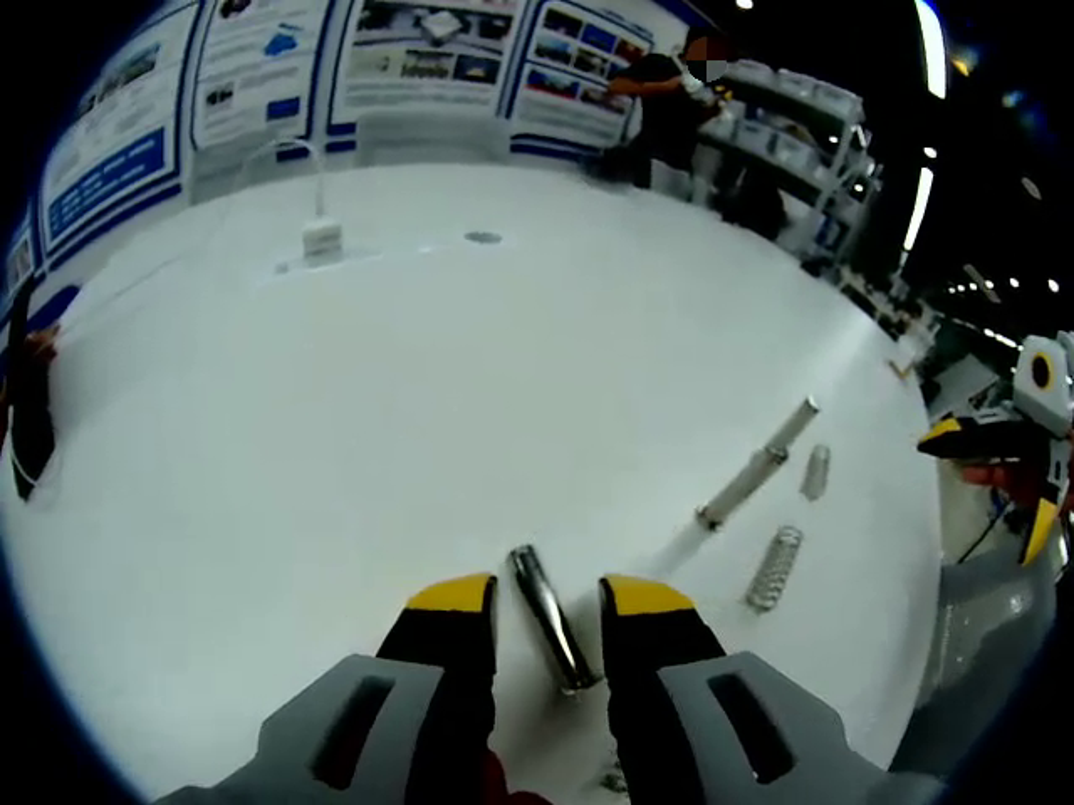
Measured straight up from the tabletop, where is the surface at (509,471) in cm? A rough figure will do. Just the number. 0
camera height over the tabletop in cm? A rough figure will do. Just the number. 13
